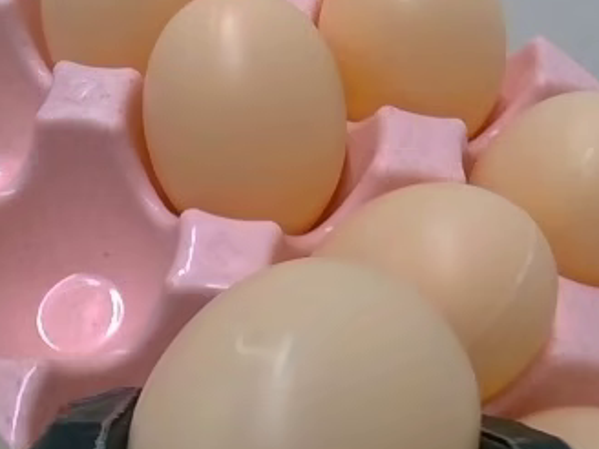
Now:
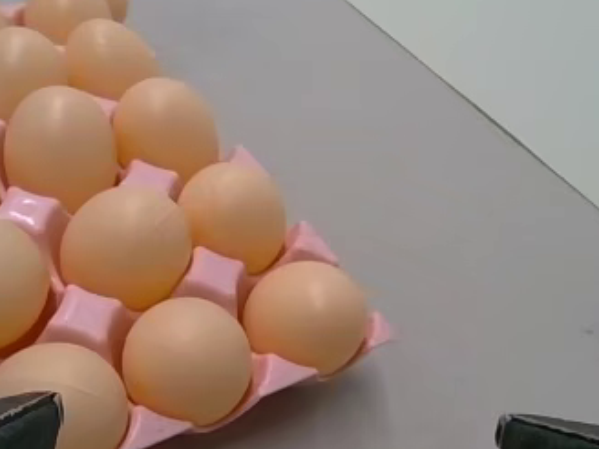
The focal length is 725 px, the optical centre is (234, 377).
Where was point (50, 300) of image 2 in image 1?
hidden
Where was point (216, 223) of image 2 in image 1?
[579, 223]
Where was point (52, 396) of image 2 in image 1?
on the gripper
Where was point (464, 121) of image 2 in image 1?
out of view
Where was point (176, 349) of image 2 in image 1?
out of view
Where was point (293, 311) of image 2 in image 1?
out of view
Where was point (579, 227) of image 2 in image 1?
out of view
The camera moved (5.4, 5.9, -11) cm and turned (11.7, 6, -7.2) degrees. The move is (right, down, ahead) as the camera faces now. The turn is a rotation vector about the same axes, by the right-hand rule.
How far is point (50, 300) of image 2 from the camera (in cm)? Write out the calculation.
Match in image 1: hidden, so can't triangulate
Depth by eye ≈ 23.1 cm
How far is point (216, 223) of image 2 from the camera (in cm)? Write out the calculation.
Match in image 1: (579, 223)
Lens distortion: small
Without the rotation = (579, 223) rotated by (-11.7, -6, 7.2) degrees = (492, 413)
Disparity in x = 492 - 216 = 276 px
Pixels from centre = 492 - 234 = 258 px
Depth = (focal length * move right - pixels from centre * move ahead) / disparity = (725 * 5.4 - 258 * (-11)) / 276 = (3915 - (-2838)) / 276 = 6753 / 276 = 24.5 cm
